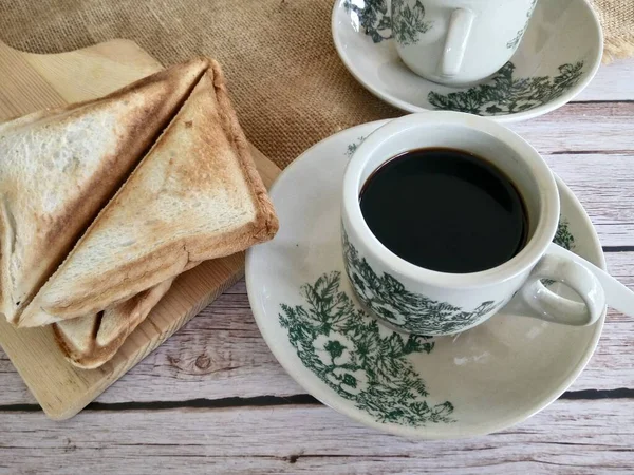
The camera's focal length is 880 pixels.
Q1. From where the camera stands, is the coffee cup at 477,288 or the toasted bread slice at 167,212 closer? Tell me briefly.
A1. The coffee cup is nearer.

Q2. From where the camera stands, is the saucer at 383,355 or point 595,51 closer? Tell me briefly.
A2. The saucer at 383,355 is nearer.

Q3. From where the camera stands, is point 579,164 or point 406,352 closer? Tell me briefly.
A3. Point 406,352 is nearer.

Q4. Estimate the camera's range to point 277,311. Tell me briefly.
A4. 35.7 centimetres, roughly.

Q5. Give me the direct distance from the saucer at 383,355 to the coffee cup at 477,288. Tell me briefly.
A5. Roughly 5.9 centimetres in a straight line.

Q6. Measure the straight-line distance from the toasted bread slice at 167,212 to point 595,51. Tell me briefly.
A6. About 23.9 centimetres apart.

